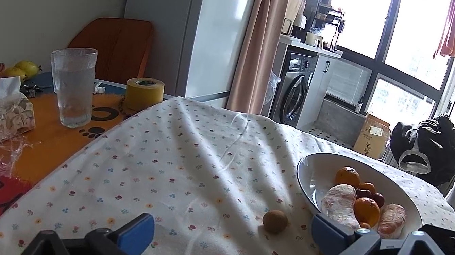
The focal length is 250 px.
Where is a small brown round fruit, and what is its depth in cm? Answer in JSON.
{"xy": [275, 221], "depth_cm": 26.4}
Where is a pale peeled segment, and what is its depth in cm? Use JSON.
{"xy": [337, 204], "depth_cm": 29.5}
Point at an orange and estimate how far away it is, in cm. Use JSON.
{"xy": [366, 209], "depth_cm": 28.4}
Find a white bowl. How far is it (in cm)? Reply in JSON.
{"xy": [317, 169], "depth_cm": 36.7}
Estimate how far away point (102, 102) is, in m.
0.470
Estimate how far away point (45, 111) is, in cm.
38.6
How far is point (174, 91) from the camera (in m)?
1.006
